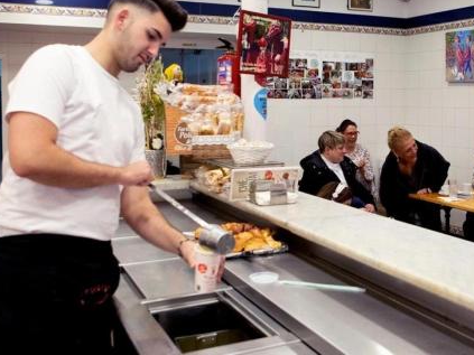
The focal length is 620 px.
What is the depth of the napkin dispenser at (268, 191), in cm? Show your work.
Endpoints: (249, 192), (288, 192)
True size ~ 18.0 cm
Size in pixels = 288 - 249 = 39 px
Depth = focal length * true size / size in pixels = 620 * 18.0 / 39 = 286.2 cm
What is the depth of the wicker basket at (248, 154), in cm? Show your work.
Endpoints: (227, 147), (273, 147)
True size ~ 22.8 cm
Size in pixels = 273 - 227 = 46 px
Depth = focal length * true size / size in pixels = 620 * 22.8 / 46 = 307.3 cm
